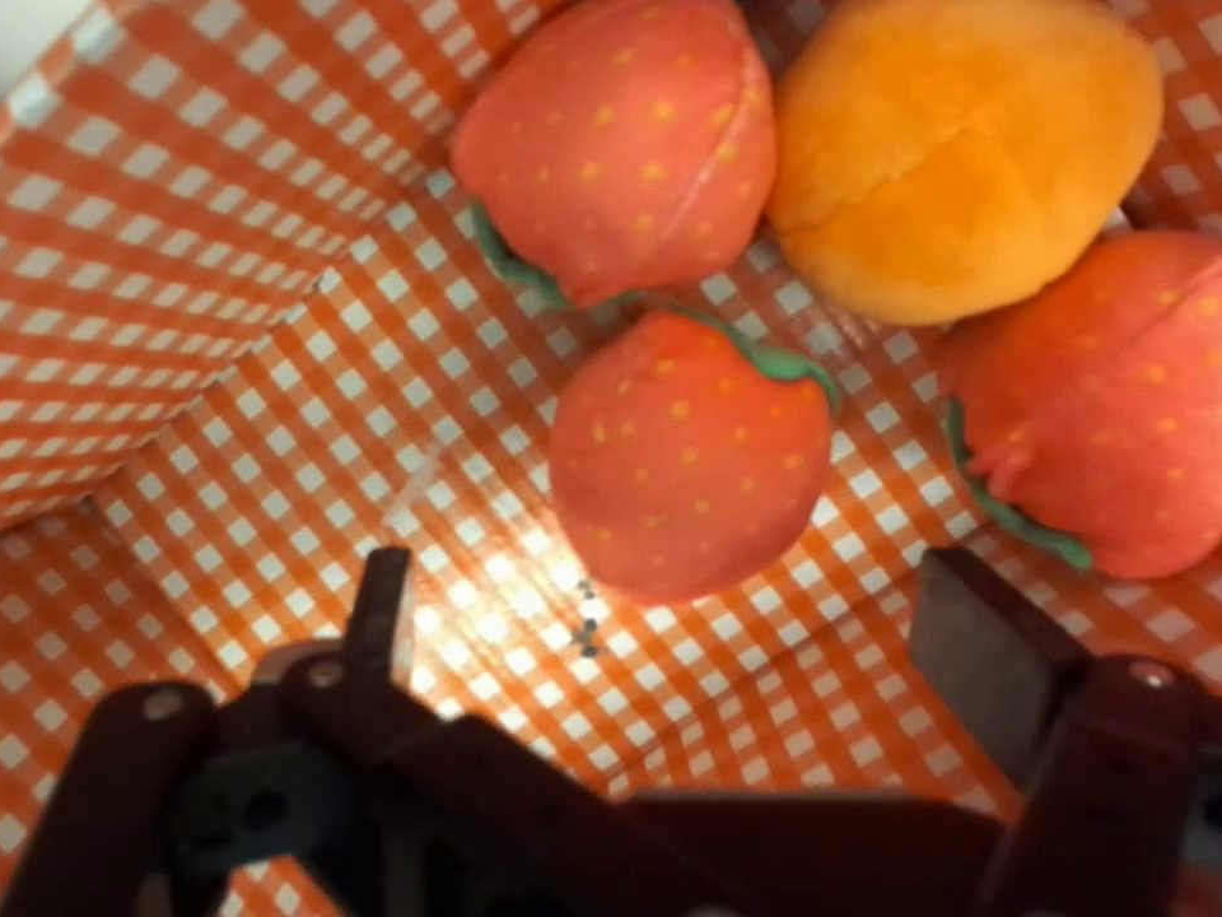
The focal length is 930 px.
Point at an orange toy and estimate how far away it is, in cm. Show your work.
Location: (965, 153)
Edge pixels: (777, 163), (1146, 163)
Apparent size = 1146 - 777 = 369 px
Actual size ≈ 5.4 cm
Depth = focal length * actual size / apparent size = 930 * 5.4 / 369 = 13.6 cm
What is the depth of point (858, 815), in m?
0.094
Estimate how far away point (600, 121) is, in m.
0.138
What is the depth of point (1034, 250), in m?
0.144
